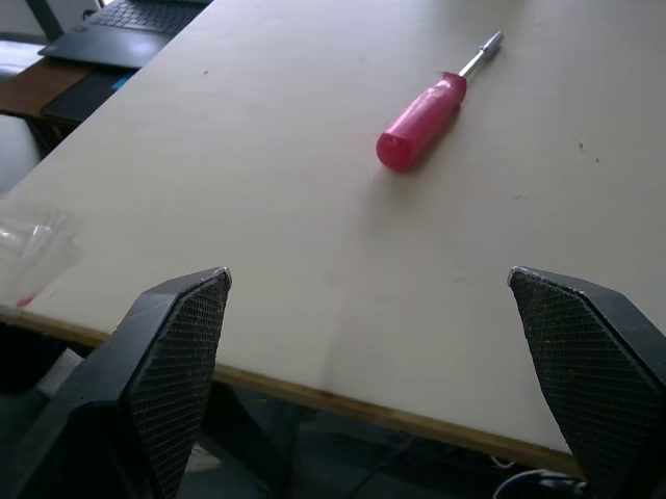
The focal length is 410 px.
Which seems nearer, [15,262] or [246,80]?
[15,262]

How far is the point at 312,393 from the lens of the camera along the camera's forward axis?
0.488 feet

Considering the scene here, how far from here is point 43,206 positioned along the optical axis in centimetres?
21.2

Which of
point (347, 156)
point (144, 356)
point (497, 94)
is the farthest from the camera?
point (497, 94)

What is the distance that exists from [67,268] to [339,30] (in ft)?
0.83

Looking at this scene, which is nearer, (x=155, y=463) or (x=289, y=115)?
(x=155, y=463)

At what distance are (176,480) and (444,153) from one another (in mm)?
199

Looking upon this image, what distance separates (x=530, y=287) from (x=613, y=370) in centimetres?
3.2

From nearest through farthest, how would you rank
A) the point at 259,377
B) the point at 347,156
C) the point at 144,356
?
the point at 144,356
the point at 259,377
the point at 347,156

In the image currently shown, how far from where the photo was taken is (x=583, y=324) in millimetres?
74

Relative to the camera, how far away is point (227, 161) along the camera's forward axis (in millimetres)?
226

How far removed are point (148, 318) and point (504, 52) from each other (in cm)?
30.2

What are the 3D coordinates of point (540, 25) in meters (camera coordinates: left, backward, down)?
(-0.156, -0.309, -0.168)

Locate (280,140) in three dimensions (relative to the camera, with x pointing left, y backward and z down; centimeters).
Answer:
(3.1, -23.4, -6.1)

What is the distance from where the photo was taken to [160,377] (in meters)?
0.06

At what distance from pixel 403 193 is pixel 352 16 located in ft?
0.67

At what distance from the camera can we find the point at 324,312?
16.6 cm

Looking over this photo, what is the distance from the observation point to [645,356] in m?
0.06

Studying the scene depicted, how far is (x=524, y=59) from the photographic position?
0.28m

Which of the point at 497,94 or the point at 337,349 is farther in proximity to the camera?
the point at 497,94

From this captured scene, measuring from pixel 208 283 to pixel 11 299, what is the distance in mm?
147

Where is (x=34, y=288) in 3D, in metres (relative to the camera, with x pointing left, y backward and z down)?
(0.134, -0.182, 0.018)

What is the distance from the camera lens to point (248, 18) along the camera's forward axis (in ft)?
1.10
